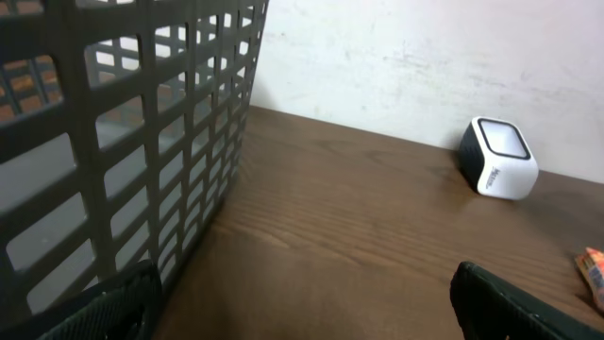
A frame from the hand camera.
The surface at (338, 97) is 5.1 centimetres above the table.
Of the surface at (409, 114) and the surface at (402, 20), the surface at (402, 20) is higher.
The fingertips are 16.7 centimetres off the table.
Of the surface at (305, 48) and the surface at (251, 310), the surface at (305, 48) is higher.
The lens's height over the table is 24.7 centimetres.
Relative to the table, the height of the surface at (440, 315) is 0.0 centimetres.
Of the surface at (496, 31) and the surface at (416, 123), the surface at (496, 31) is higher.
